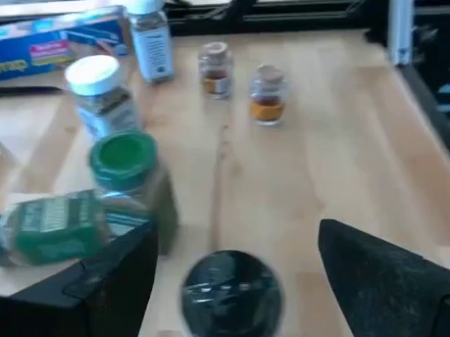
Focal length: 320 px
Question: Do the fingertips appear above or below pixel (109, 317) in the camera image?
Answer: above

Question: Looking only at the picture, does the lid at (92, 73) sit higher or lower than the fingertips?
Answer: higher

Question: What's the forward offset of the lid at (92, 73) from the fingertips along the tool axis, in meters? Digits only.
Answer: 0.182

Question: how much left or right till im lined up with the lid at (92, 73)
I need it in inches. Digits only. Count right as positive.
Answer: -4.2

